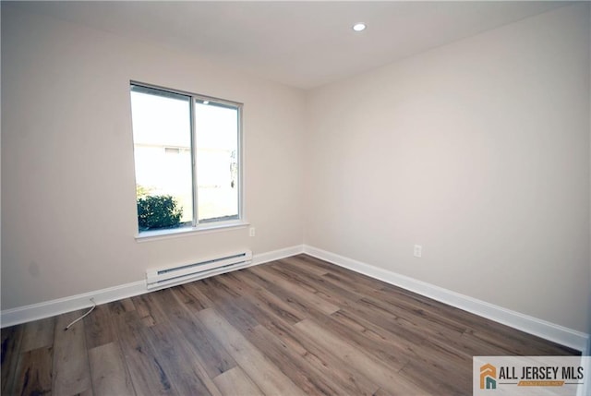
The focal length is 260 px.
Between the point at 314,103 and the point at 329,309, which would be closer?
the point at 329,309

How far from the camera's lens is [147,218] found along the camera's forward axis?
282 centimetres

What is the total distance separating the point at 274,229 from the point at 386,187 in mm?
1687

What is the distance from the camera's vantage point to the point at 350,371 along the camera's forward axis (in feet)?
5.45

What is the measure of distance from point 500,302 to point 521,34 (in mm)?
2226

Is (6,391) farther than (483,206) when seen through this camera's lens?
No

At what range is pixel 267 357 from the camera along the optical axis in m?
1.78

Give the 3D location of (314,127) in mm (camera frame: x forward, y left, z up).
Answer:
(3893, -288, 1068)

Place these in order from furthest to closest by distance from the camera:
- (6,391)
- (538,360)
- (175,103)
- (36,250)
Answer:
1. (175,103)
2. (36,250)
3. (538,360)
4. (6,391)

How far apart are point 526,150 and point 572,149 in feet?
0.81

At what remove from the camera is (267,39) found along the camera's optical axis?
8.00ft

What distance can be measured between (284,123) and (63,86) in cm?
243

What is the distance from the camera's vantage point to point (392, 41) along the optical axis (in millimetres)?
2416

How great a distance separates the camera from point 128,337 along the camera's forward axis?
1973 mm

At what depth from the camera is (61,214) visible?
225 centimetres

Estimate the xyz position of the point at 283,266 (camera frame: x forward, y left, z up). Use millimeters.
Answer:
(3543, 173, -947)

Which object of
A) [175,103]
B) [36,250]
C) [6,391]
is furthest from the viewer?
[175,103]

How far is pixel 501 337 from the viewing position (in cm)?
202

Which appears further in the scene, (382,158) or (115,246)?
(382,158)

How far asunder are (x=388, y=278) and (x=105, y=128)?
3.37m

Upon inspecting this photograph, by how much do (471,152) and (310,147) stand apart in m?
2.17

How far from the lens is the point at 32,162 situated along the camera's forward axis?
83.4 inches

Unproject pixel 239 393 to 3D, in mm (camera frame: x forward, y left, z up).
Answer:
(1483, 324, -1136)
